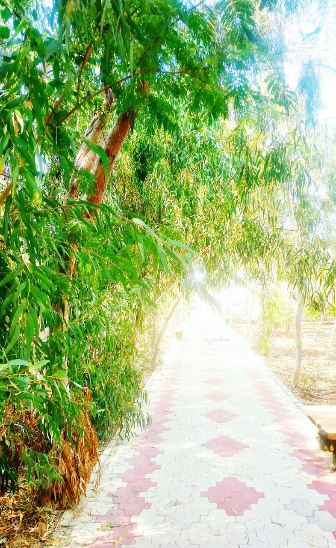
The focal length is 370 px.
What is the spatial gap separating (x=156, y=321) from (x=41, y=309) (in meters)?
6.02

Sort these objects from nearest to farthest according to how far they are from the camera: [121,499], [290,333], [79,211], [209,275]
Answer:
[79,211], [121,499], [209,275], [290,333]

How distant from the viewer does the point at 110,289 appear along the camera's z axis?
124 inches

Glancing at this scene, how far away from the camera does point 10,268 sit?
179 cm

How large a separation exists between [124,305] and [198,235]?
4.53ft

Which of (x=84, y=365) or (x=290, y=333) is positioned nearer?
(x=84, y=365)

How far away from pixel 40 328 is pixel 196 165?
8.68 ft

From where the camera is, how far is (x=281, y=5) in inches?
64.9

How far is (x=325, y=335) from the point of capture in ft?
53.7

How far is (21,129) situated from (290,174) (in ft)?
10.3

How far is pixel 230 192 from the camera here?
389 cm

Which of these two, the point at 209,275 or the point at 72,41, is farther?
the point at 209,275

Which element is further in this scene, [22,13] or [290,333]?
[290,333]

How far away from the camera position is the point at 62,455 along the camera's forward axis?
8.59ft

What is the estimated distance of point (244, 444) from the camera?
407 cm

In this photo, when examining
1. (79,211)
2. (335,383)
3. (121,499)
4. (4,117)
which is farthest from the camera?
(335,383)

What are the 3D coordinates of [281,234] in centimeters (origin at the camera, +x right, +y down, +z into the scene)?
(174, -61, 566)

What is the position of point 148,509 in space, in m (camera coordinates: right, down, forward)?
(-0.15, 1.83, 2.86)

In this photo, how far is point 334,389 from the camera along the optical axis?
692 cm

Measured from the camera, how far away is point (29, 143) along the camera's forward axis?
1.19 meters

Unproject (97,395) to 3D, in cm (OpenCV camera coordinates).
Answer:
(-72, 124, 375)

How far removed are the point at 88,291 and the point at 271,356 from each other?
8.35 m

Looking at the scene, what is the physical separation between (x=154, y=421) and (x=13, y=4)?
4.62 metres
